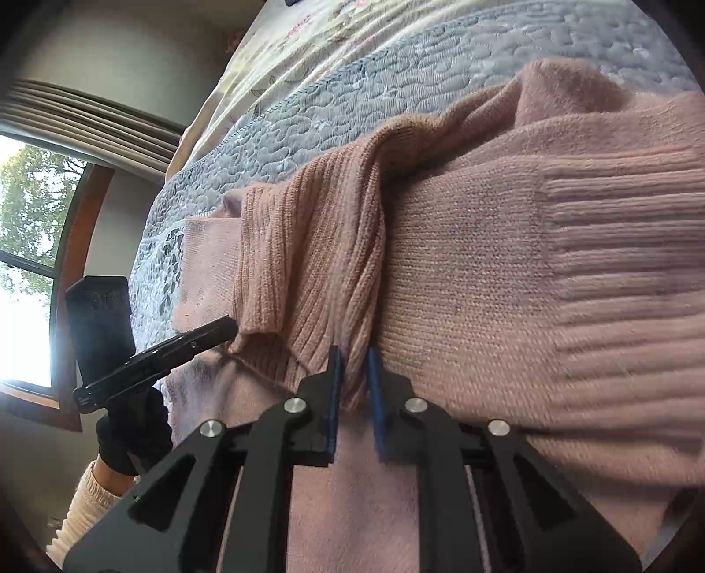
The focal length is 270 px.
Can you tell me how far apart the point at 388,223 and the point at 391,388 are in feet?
0.255

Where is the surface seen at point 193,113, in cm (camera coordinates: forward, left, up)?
(103.1, 85.6, 94.1)

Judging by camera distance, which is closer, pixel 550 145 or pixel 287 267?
pixel 550 145

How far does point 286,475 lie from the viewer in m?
0.055

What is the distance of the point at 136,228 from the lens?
3.331 feet

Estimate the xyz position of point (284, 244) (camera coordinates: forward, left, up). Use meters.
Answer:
(0.145, 0.038, 0.025)

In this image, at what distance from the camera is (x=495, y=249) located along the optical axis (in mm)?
90

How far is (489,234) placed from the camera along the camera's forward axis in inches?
3.64

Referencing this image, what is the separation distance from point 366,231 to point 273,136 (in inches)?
10.08

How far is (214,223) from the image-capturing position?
0.912ft

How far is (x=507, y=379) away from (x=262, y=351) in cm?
13.9

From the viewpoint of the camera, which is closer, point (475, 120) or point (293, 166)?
point (475, 120)

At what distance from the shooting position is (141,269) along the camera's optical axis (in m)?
0.577

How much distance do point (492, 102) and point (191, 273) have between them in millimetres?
341

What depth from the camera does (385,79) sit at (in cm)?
18.8

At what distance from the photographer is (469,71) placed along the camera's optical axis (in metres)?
0.130

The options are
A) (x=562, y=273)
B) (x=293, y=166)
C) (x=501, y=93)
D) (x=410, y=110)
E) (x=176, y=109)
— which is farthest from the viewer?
(x=176, y=109)
